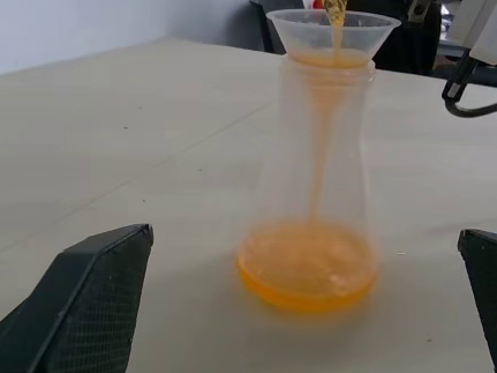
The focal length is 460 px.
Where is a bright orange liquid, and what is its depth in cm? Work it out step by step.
Position in the image: (307, 270)
Opposite edges: (238, 265), (374, 265)
Apparent size = 374 - 238 = 136 px
True size ≈ 8.1 cm
Distance from the camera = focal length · true size / apparent size = 460 · 8.1 / 136 = 27.4 cm
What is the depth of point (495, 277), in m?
0.09
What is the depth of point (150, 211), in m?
0.33
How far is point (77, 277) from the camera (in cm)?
6.9
